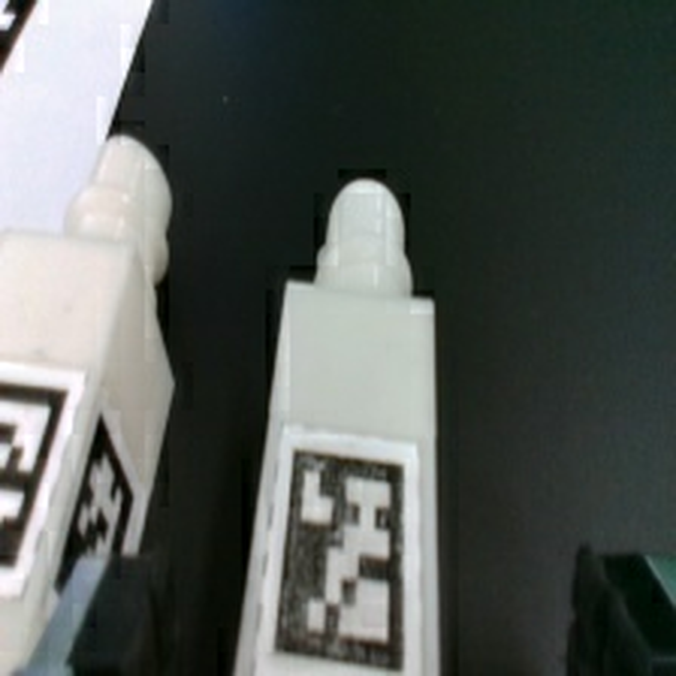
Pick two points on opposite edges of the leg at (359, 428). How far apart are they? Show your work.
Actual size ≈ 3.0 cm
Edges: (270, 428), (436, 428)
Size in pixels = 436 − 270 = 166 px
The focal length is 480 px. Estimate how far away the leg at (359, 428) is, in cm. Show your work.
Distance = focal length × actual size ÷ size in pixels = 480 × 3.0 ÷ 166 = 8.7 cm
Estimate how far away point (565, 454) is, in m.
0.117
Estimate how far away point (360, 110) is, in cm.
16.6
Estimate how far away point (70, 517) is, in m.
0.083
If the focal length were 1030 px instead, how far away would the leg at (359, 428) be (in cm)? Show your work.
Distance = focal length × actual size ÷ size in pixels = 1030 × 3.0 ÷ 166 = 18.6 cm
